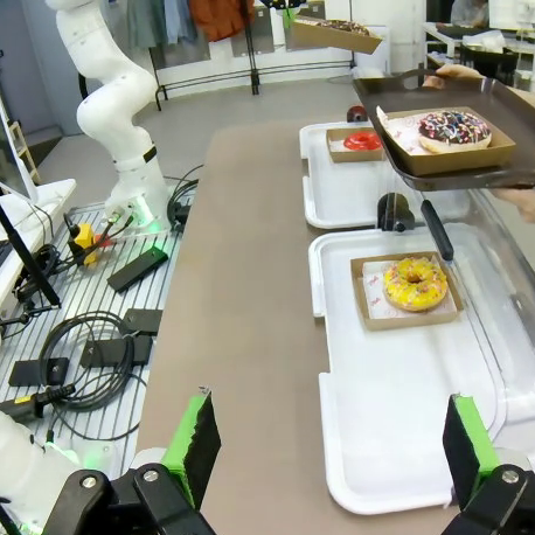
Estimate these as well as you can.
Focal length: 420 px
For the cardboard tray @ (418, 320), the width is 0.152 meters.
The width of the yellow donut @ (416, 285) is 0.092 meters.
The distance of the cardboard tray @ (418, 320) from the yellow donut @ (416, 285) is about 0.054 meters.
